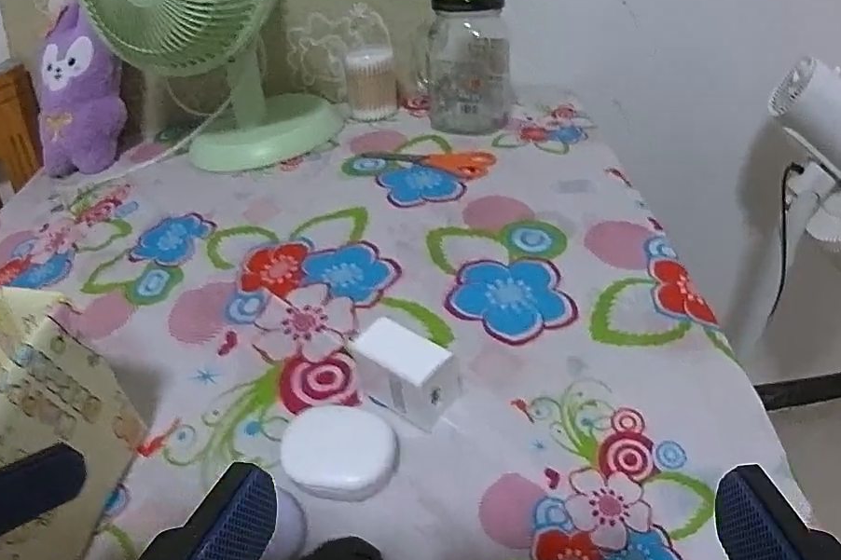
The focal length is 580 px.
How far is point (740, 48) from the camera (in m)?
0.66
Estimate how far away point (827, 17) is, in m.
0.62
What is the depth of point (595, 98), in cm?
69.2
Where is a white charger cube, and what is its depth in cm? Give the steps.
Location: (407, 373)
Edges: (353, 341), (452, 400)
Span in pixels = sqrt((452 - 353)^2 + (400 - 341)^2) = 115 px
Real span ≈ 5.6 cm
Depth = focal length * real span / span in pixels = 580 * 5.6 / 115 = 28.2 cm
